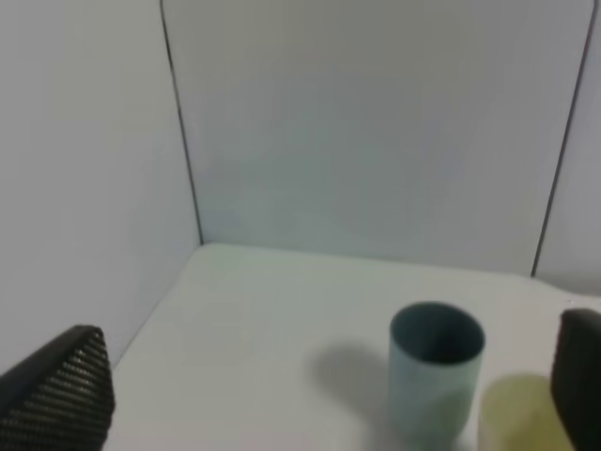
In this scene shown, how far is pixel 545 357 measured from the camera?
56.8cm

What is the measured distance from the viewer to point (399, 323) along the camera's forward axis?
461 mm

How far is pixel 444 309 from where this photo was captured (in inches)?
18.33

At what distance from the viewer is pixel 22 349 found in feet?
1.394

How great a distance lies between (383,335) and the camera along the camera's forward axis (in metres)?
0.592
